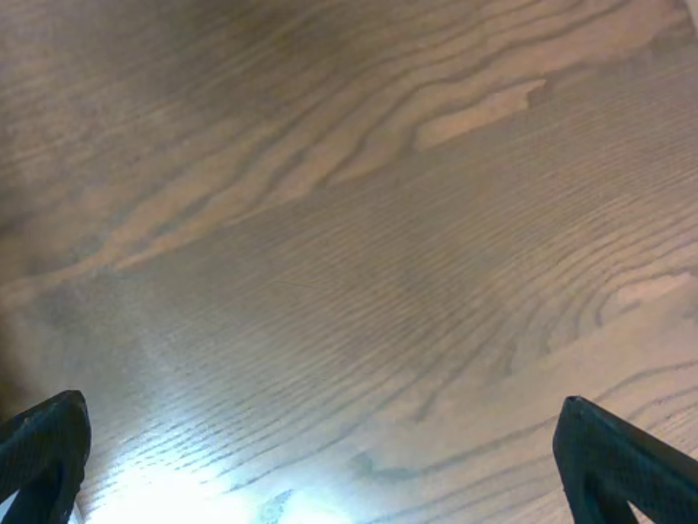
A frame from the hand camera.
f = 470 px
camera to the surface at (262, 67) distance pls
I'd estimate 31.9 cm.
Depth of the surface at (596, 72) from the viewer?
Maybe 38.6 cm.
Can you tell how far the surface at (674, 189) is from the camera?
Around 40.3 cm.
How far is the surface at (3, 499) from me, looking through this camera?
Close to 6.9 cm.
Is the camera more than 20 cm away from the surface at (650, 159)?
Yes
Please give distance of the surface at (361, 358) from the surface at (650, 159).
Straight line: 29.0 cm.
